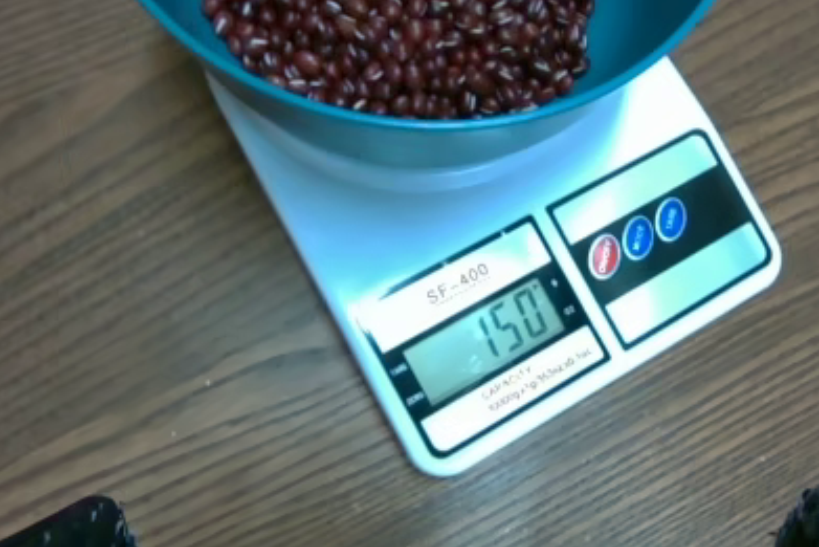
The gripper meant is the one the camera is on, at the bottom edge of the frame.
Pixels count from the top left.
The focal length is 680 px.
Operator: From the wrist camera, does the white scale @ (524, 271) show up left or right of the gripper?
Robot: right
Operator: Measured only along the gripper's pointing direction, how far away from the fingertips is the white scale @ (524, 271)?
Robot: 14 cm
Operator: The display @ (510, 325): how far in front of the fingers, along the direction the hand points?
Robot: 13 cm
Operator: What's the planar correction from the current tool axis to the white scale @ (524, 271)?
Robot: right: 2 cm, down: 2 cm
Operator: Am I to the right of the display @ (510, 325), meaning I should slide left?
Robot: no
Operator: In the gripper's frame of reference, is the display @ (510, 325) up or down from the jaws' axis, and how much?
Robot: down: 4 cm
